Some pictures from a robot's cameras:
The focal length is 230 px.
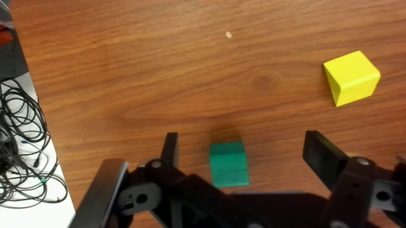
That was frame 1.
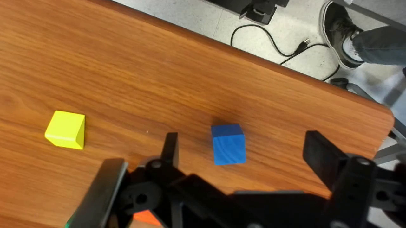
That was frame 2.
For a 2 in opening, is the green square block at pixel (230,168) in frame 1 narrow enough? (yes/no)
yes

